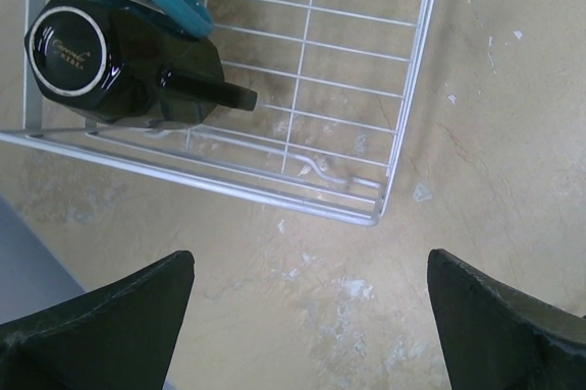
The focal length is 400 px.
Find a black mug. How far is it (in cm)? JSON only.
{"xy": [109, 57], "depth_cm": 21.1}
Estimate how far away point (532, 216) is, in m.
0.345
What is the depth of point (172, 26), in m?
0.263
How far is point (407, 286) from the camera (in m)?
0.372
